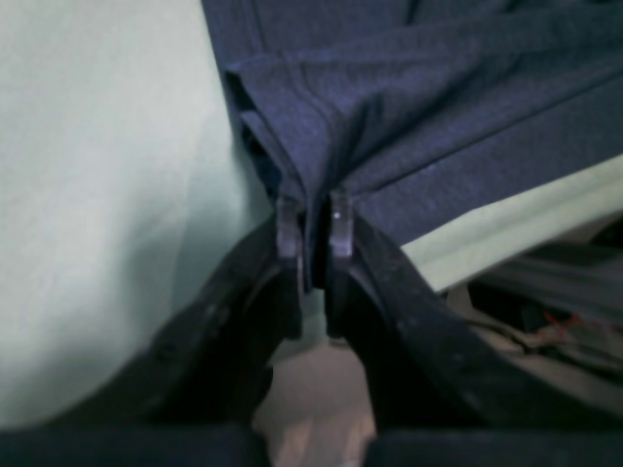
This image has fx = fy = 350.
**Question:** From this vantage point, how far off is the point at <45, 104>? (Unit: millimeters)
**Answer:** 139

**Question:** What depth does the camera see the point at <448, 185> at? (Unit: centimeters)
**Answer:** 14.8

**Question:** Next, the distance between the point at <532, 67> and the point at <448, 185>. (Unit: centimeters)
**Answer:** 7.1

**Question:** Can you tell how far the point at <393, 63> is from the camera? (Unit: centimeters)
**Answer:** 14.3

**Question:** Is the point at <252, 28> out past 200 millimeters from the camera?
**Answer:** No.

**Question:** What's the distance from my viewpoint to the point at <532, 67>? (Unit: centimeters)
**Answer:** 15.9

